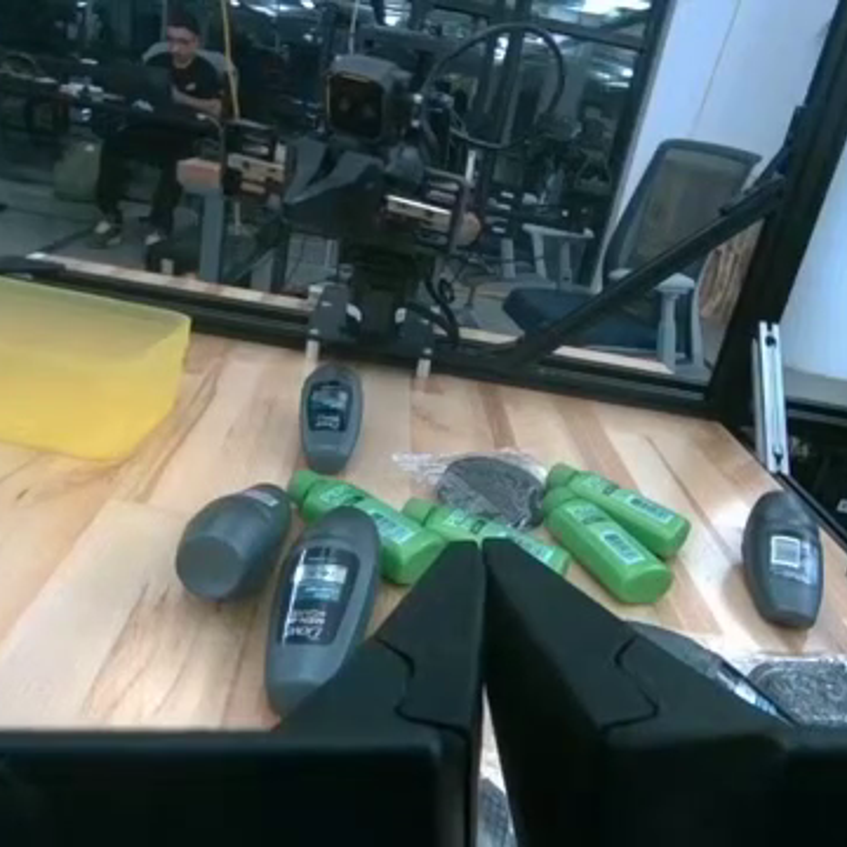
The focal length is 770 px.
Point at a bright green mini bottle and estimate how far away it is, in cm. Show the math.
Position in the image: (659, 528)
Edge pixels: (549, 470), (684, 543)
Span in the image = sqrt((684 - 549)^2 + (543 - 470)^2) = 153 px
Physical span: about 10.2 cm
Depth = focal length * physical span / span in the image = 770 * 10.2 / 153 = 51.3 cm
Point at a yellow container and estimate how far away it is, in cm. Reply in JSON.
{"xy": [27, 363], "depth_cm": 44.6}
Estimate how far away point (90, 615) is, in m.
0.346
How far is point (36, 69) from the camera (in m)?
4.019
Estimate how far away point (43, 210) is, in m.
4.392
